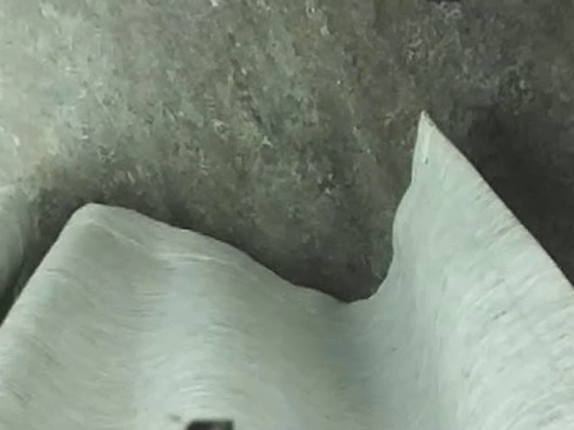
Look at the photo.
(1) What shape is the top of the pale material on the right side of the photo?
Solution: A sharp point
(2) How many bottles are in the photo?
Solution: There are no bottles in the photo.
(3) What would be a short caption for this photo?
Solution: Pale rippled sheet against mottled grey surface
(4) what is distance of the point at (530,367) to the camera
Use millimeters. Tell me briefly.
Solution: It's roughly 590 millimetres from the lens.
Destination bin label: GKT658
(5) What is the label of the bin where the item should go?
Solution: GKT658
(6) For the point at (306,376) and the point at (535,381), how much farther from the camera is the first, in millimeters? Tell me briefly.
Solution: Approximately 432 millimetres.
